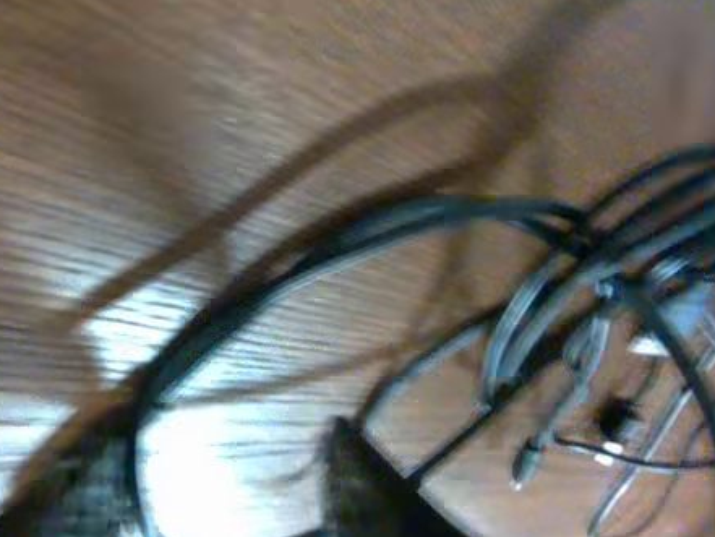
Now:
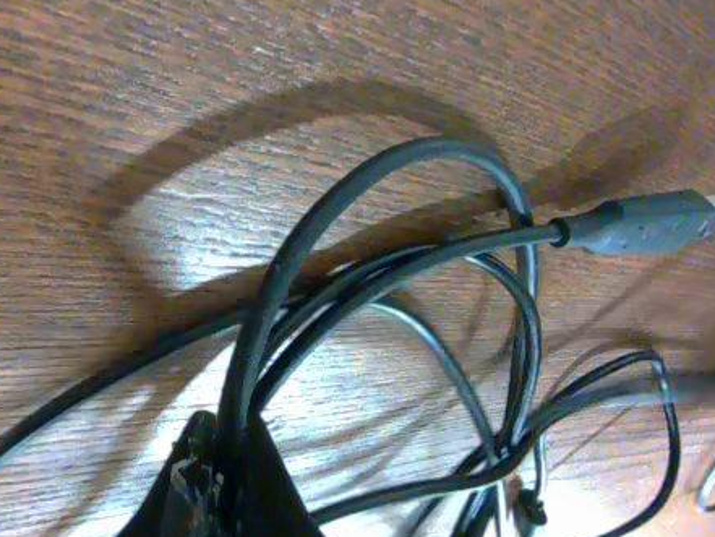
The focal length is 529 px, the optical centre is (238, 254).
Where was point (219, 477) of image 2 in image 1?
on the gripper
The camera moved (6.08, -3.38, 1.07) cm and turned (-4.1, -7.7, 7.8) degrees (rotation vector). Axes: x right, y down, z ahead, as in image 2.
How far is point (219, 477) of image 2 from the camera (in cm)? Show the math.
In image 1: it moves with the camera, so can't triangulate
Depth ≈ 7.0 cm
